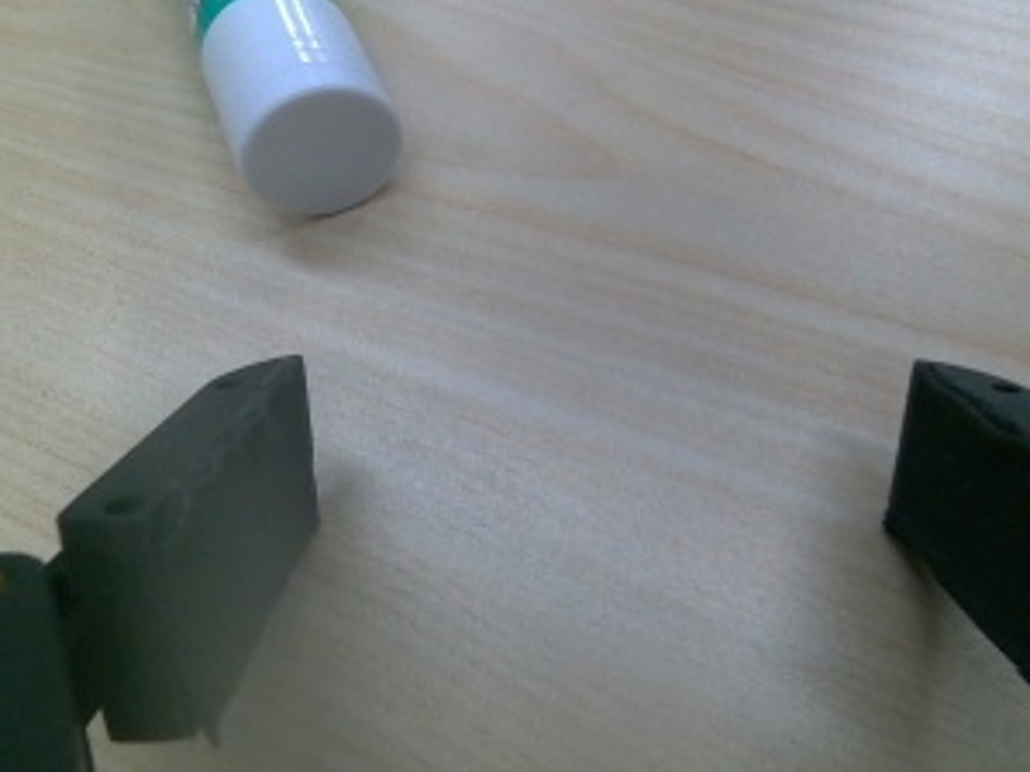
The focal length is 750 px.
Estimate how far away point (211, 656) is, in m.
0.07
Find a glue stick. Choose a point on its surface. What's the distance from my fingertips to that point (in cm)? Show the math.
Where the fingertips would meet: at (595, 401), depth ≈ 11.2 cm
Glue stick: at (308, 115), depth ≈ 11.1 cm
Ahead = object depth - fingertip depth = 11.1 - 11.2 = -0.1 cm
Right of the fingertips ≈ -4.3 cm
Down from the fingertips ≈ -4.3 cm
Straight-line distance = √(ahead² + right² + down²) = √((-0.1)² + (-4.3)² + (-4.3)²) = 6.1 cm
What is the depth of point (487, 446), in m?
0.11
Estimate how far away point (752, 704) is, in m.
0.09
